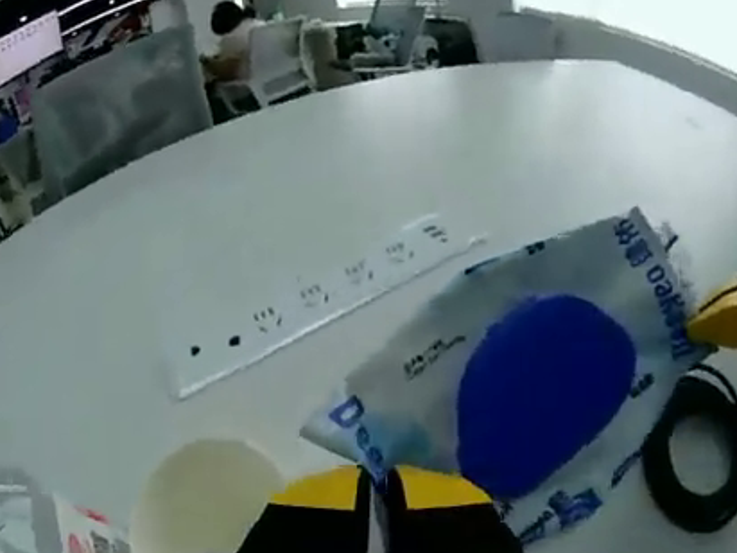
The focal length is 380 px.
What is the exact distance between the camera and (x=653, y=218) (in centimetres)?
32.2

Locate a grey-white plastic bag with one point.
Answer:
(540, 379)

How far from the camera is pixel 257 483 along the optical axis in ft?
0.467

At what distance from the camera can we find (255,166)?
0.530 m

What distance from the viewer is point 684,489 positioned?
0.472ft

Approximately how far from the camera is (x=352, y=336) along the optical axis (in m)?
0.281

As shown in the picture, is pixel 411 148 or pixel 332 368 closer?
pixel 332 368

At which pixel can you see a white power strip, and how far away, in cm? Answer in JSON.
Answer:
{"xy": [316, 304], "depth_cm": 31.1}

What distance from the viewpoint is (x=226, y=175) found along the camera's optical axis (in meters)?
0.530

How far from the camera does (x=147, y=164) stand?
673 mm

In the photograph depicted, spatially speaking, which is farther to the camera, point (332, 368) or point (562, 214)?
point (562, 214)

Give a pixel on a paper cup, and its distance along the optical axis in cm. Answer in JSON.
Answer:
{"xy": [208, 496], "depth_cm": 14.3}

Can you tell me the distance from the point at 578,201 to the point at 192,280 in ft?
1.356

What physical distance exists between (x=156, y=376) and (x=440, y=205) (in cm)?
31.6

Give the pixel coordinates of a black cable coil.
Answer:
[702,453]

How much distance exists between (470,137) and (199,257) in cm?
38.4

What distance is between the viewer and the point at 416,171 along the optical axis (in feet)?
1.440

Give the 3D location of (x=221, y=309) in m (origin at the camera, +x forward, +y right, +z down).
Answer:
(0.326, -0.134, 0.029)

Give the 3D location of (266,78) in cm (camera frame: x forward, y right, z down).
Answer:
(203.0, -63.9, -119.7)

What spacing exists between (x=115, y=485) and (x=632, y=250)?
1.248 ft

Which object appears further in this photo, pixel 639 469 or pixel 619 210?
pixel 619 210
